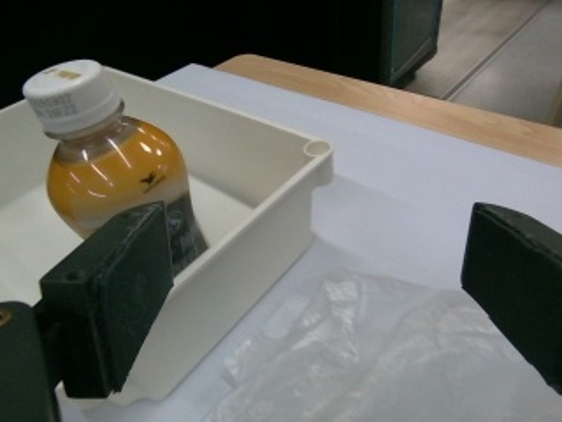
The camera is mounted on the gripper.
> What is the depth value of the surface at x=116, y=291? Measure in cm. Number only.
7.2
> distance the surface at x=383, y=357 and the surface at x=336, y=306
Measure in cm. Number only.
4.3
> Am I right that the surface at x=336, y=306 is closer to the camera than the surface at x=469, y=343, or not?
no
